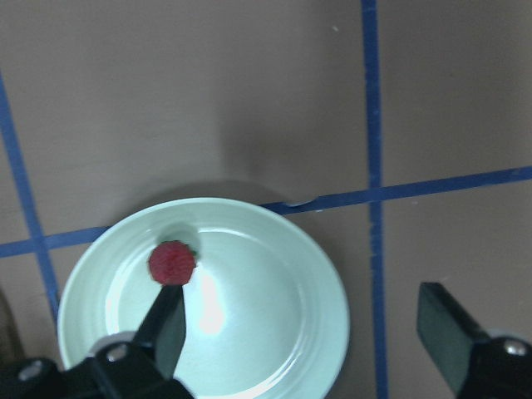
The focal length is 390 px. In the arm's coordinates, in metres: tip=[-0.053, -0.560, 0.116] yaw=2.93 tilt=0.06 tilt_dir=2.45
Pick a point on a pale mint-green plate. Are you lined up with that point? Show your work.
Pale mint-green plate: at (267, 303)
Going straight down, the gripper lands at: (285, 225)
Offset right in the image ~ -0.014 m
Offset up in the image ~ -0.065 m
Image right, in the arm's axes = (cos(yaw), sin(yaw)) = (cos(2.93), sin(2.93)) = (-0.978, 0.210)
Image up, in the arm's axes = (-sin(yaw), cos(yaw)) = (-0.210, -0.978)
Move = offset right * image right + offset up * image up = -0.014 * (-0.978, 0.210) + (-0.065) * (-0.210, -0.978) = (0.027, 0.061) m
Target = tip + move = (-0.053, -0.560) + (0.027, 0.061) = (-0.026, -0.499) m
Length of the move = sqrt(0.027**2 + 0.061**2) = 0.067 m
Lined up (within 0.02 m)? 0.067 >= 0.02, so no
